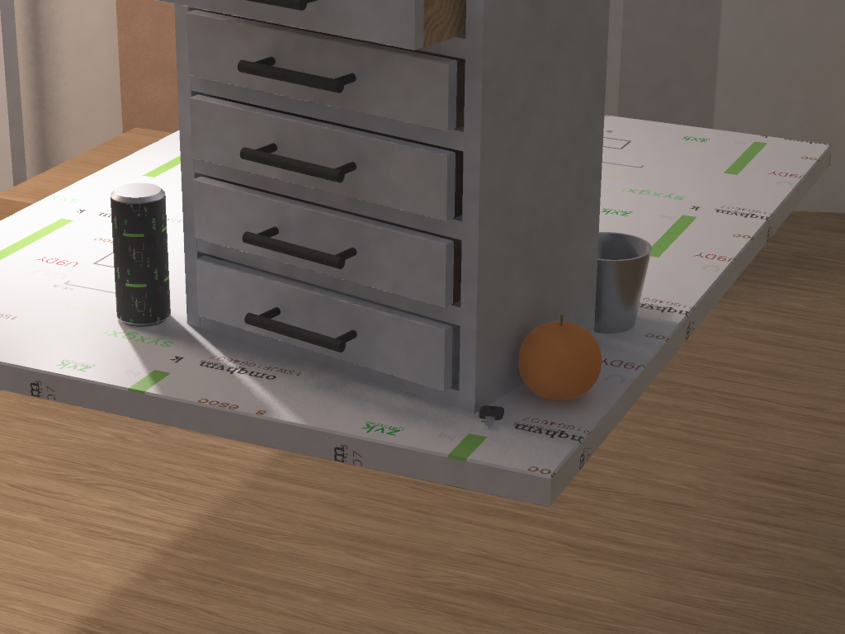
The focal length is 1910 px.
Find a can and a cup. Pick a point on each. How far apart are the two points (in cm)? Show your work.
Can: at (140, 254), depth ≈ 184.2 cm
Cup: at (620, 281), depth ≈ 184.1 cm
Gap across the image ≈ 46.4 cm
Depth gap = 184.2 - 184.1 = 0.1 cm
Distance = √(gap across the image² + depth gap²) = √(46.4² + 0.1²) = 46.4 cm
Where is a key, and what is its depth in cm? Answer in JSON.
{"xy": [491, 414], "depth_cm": 168.8}
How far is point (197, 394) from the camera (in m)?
1.731
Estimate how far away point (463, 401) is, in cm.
170.2
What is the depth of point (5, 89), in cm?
406.5
